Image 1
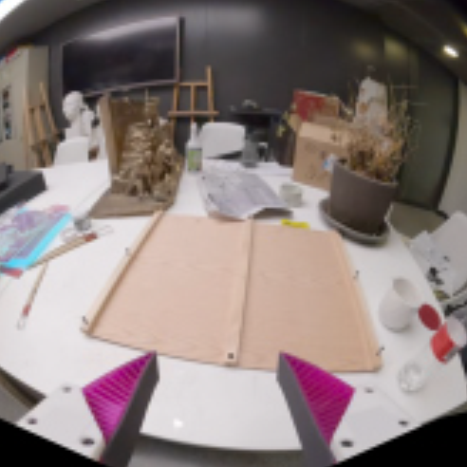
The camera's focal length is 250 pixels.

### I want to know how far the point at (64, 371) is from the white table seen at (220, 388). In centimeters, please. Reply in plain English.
A string stretched from the point at (64, 371) to the white table seen at (220, 388) would measure 28 cm.

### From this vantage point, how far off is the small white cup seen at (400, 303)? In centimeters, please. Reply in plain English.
The distance from the camera to the small white cup seen at (400, 303) is 40 cm.

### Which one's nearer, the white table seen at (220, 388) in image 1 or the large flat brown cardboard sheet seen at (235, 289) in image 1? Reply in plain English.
Between the white table seen at (220, 388) in image 1 and the large flat brown cardboard sheet seen at (235, 289) in image 1, the one closer to the camera is the white table.

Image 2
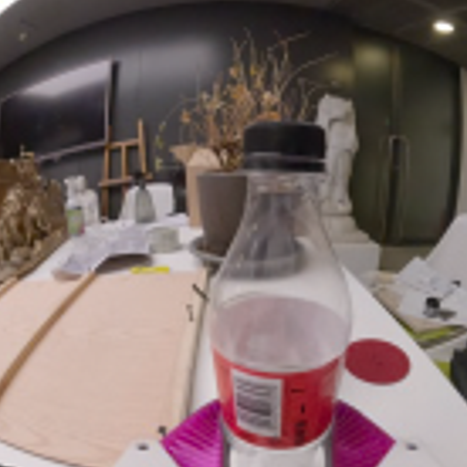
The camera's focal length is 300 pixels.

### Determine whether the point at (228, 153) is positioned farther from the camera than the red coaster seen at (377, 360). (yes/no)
yes

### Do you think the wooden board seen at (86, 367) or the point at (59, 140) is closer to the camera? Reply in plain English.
Of the wooden board seen at (86, 367) and the point at (59, 140), the camera is closer to the wooden board seen at (86, 367).

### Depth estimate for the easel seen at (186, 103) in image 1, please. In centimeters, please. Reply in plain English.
As far as I can tell, the easel seen at (186, 103) in image 1 is 241 cm from the camera.

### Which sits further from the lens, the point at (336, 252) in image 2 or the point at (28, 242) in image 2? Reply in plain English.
Of the point at (28, 242) in image 2 and the point at (336, 252) in image 2, the one with the larger depth is the point at (336, 252) in image 2.

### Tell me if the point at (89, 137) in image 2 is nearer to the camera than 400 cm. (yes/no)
yes

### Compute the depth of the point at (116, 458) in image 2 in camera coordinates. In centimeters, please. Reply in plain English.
The point at (116, 458) in image 2 is at a depth of 19 cm.

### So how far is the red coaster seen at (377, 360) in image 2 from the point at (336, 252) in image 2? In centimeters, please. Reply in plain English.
Going straight from the red coaster seen at (377, 360) in image 2 to the point at (336, 252) in image 2 covers 188 cm.

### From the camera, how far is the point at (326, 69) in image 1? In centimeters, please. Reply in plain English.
The z-distance from the camera to the point at (326, 69) in image 1 is 213 cm.

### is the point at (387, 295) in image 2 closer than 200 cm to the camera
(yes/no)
yes

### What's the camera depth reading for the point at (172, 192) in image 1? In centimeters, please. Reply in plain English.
The image puts the point at (172, 192) in image 1 at a depth of 84 cm.

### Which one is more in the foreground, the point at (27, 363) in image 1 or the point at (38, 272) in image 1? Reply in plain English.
Between the point at (27, 363) in image 1 and the point at (38, 272) in image 1, the one more in the foreground is the point at (27, 363) in image 1.

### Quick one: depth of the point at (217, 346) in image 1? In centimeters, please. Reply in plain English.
The point at (217, 346) in image 1 appears at a camera distance of 39 cm.

